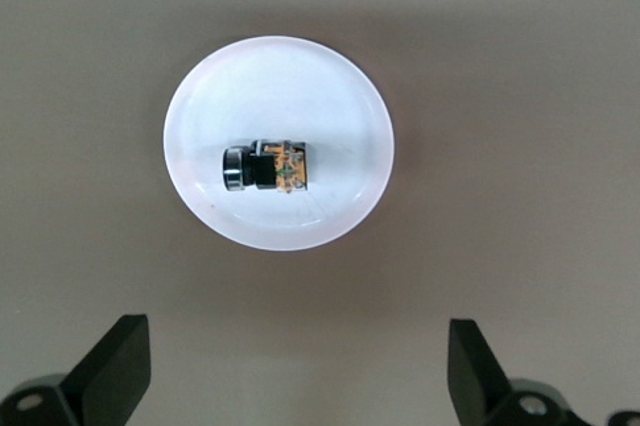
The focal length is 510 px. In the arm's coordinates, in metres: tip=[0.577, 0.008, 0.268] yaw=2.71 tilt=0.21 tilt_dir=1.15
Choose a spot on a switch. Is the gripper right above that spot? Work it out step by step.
Switch: at (267, 168)
Where the gripper would land: (319, 112)
Gap right in the picture ≈ -0.041 m
Gap up in the picture ≈ -0.038 m
Picture right, in the arm's axes = (cos(yaw), sin(yaw)) = (cos(2.71), sin(2.71)) = (-0.908, 0.418)
Picture up, in the arm's axes = (-sin(yaw), cos(yaw)) = (-0.418, -0.908)
Move = gap right × picture right + gap up × picture up = -0.041 × (-0.908, 0.418) + (-0.038) × (-0.418, -0.908) = (0.053, 0.017) m
Target = tip + move = (0.577, 0.008) + (0.053, 0.017) = (0.630, 0.025) m
Distance to move = √(0.053² + 0.017²) = 0.056 m
Lined up (within 0.02 m)? 0.056 ≥ 0.02, so no
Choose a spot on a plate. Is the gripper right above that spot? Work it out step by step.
Plate: at (334, 104)
Where the gripper would land: (319, 112)
Gap right in the picture ≈ 0.013 m
Gap up in the picture ≈ 0.006 m
Picture right, in the arm's axes = (cos(yaw), sin(yaw)) = (cos(2.71), sin(2.71)) = (-0.908, 0.418)
Picture up, in the arm's axes = (-sin(yaw), cos(yaw)) = (-0.418, -0.908)
Move = gap right × picture right + gap up × picture up = 0.013 × (-0.908, 0.418) + 0.006 × (-0.418, -0.908) = (-0.014, 0.000) m
Target = tip + move = (0.577, 0.008) + (-0.014, 0.000) = (0.563, 0.008) m
Distance to move = √((-0.014)² + 0.000²) = 0.014 m
Lined up (within 0.02 m)? 0.014 < 0.02, so yes
